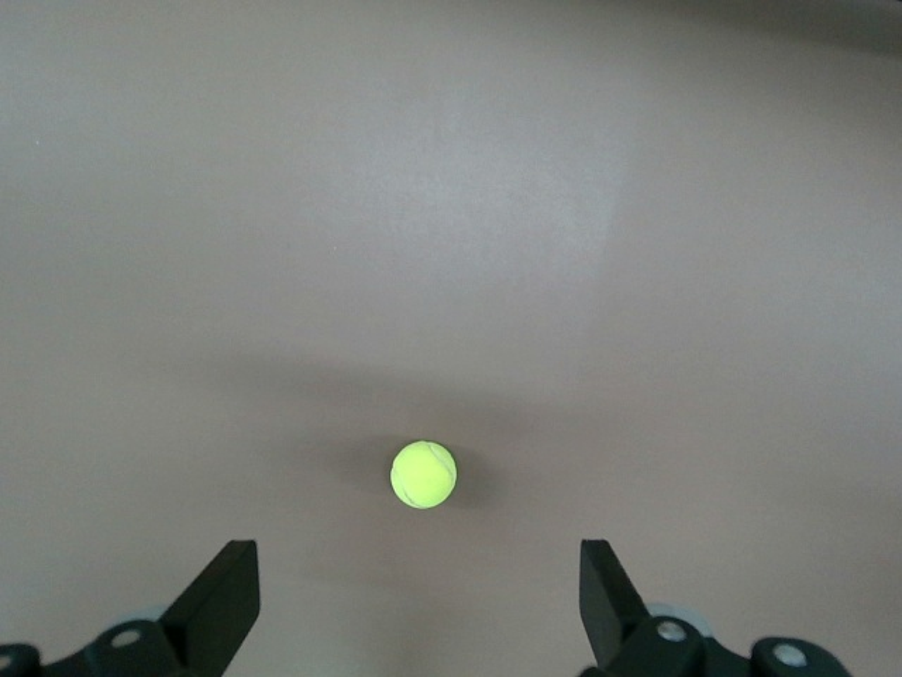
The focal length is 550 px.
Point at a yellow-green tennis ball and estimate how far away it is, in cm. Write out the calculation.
Position in the image: (424, 471)
Edges: (423, 440), (423, 508)
Apparent size = 508 - 440 = 68 px
Physical size ≈ 6.5 cm
Depth = focal length * physical size / apparent size = 550 * 6.5 / 68 = 52.6 cm
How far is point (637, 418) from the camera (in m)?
0.561
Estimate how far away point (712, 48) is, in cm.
50.3
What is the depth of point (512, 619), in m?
0.597
